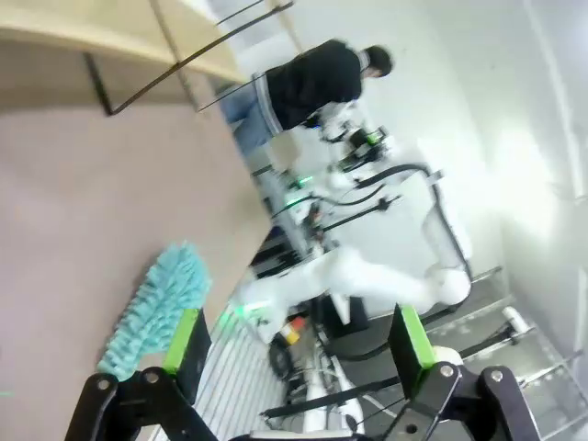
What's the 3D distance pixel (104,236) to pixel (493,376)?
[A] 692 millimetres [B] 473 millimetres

[B]

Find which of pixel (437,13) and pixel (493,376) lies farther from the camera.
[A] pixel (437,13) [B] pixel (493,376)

[A]

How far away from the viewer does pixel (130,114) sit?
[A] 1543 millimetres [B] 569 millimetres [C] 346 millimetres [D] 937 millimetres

[B]

